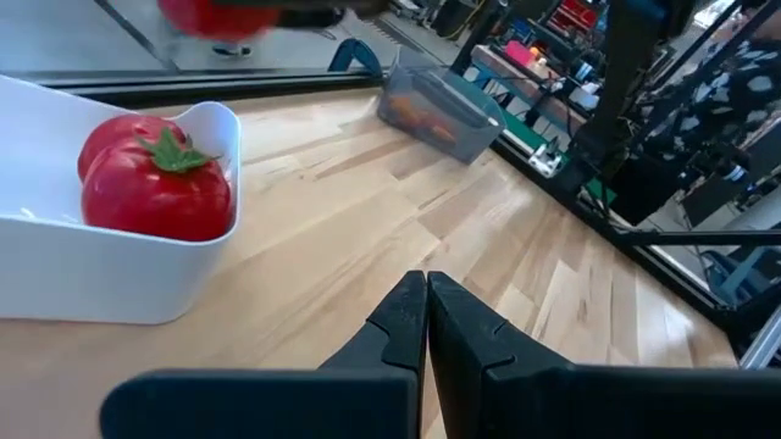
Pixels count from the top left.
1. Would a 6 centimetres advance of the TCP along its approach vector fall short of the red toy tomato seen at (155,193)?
Yep.
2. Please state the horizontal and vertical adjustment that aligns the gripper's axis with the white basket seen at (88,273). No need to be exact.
15 centimetres left, then 3 centimetres down.
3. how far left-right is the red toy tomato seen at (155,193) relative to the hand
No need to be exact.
13 centimetres left.
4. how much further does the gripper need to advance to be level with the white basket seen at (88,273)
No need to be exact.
7 centimetres.
